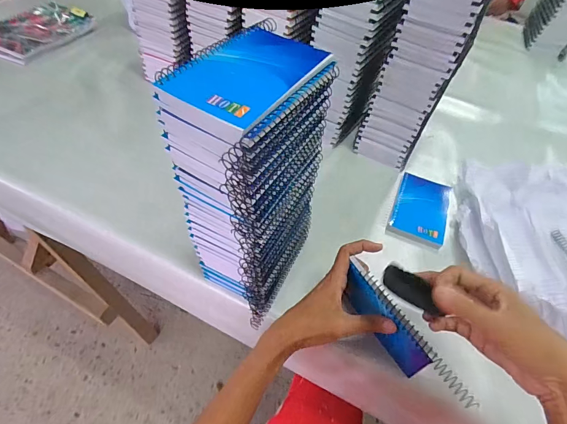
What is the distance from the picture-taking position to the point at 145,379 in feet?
3.472

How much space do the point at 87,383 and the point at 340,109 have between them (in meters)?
1.060

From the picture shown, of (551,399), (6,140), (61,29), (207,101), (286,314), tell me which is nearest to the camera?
(207,101)

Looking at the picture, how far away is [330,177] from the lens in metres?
0.579

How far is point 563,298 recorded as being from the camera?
45.3 cm

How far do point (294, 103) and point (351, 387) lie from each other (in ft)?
1.234

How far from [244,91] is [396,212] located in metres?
0.371

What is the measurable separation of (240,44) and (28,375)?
1.194 m

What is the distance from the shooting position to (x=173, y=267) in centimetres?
51.7

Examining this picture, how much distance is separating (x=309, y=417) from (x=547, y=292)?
0.378 m

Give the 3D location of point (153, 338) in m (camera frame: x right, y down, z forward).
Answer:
(-0.427, 0.414, 1.133)

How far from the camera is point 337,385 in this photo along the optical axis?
46.3cm

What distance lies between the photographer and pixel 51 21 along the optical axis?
0.749m

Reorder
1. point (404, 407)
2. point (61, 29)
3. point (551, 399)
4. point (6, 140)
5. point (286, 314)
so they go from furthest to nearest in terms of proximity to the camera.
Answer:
point (61, 29)
point (6, 140)
point (404, 407)
point (286, 314)
point (551, 399)

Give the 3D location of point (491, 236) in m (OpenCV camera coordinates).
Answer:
(0.294, 0.035, 0.489)

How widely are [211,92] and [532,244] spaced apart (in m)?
0.513

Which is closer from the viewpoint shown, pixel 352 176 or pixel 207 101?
pixel 207 101

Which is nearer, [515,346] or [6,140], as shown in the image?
[515,346]

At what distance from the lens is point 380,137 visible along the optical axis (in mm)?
582

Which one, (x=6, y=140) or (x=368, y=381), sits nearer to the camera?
(x=368, y=381)

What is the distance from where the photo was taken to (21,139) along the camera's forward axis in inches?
21.66

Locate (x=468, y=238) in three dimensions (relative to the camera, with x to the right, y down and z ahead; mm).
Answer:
(276, 40, 517)

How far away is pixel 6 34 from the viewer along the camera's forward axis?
2.309 ft
